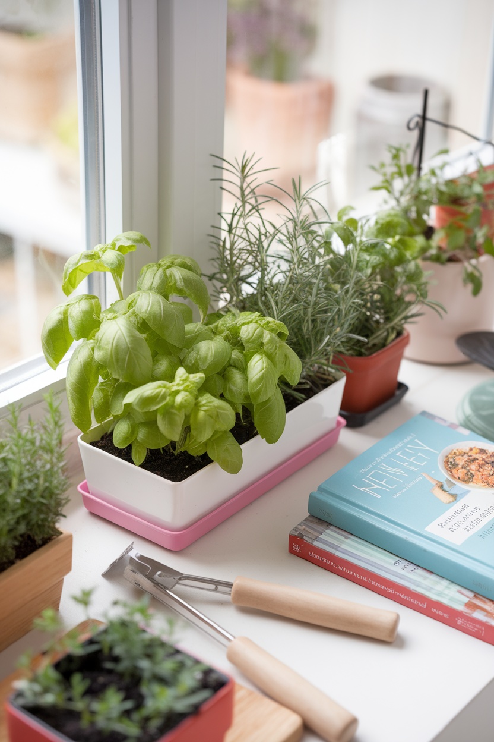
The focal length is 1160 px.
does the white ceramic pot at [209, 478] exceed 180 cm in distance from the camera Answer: nope
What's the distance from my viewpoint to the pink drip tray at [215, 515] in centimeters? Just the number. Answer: 104.4
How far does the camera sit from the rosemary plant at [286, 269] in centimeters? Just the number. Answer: 118.0
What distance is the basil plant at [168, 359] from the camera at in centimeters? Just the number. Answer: 98.6
